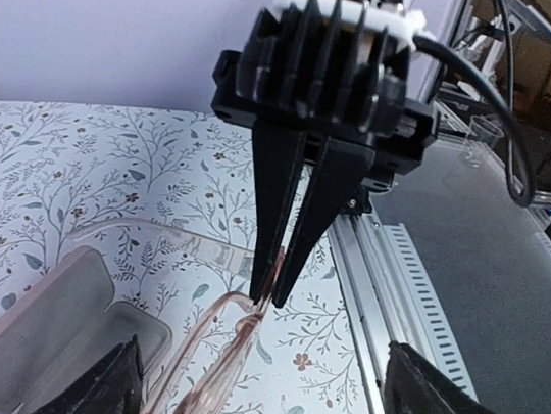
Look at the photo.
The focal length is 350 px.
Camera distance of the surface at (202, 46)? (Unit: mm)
590 mm, roughly.
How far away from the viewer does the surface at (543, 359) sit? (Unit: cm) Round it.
I'd say 34 cm.
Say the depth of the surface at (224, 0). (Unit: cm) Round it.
It's roughly 54 cm from the lens.
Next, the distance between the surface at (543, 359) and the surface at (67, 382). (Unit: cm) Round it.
I'd say 54 cm.
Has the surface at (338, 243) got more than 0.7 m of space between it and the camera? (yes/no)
No.
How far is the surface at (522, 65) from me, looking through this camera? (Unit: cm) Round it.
367 cm or so.
